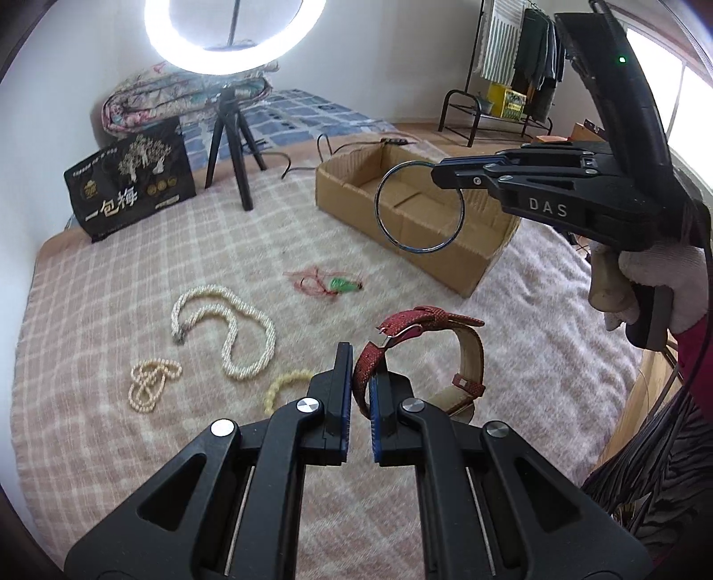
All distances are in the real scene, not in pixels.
| Euclidean distance the spot at pixel 169,323 to the spot at pixel 313,461 | 9.9 inches. |
| d_depth(the spot at pixel 220,166, the spot at pixel 538,308) | 7.3 inches. |
| estimated depth of the spot at pixel 555,288 | 12.5 inches. |
| Euclidean distance the spot at pixel 321,223 to the spot at pixel 515,99 | 89.3 inches. |
| the spot at pixel 515,99 z distance from camera | 62.1 inches. |
| the spot at pixel 169,323 depth | 9.3 inches. |
| the spot at pixel 321,223 observed depth | 14.2 inches. |
